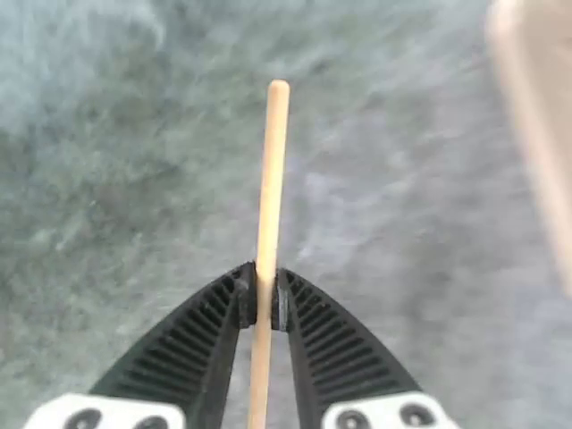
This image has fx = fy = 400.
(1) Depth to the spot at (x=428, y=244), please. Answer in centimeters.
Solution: 18.6 centimeters
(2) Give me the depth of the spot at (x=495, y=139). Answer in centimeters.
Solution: 19.0 centimeters
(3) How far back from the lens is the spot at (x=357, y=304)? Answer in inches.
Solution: 7.1 inches
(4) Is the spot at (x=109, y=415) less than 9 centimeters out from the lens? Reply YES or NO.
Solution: YES
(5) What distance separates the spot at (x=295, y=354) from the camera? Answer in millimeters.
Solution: 98 millimeters
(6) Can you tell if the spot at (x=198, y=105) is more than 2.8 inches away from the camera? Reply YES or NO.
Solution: YES
